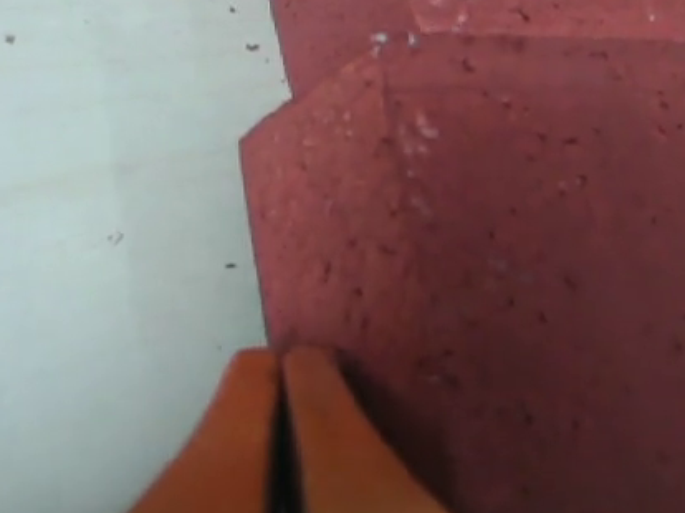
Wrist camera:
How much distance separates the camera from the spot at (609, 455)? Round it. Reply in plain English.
Approximately 11 centimeters.
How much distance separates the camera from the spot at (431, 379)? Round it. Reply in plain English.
Approximately 10 centimeters.
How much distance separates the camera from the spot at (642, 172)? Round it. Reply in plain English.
Approximately 13 centimeters.
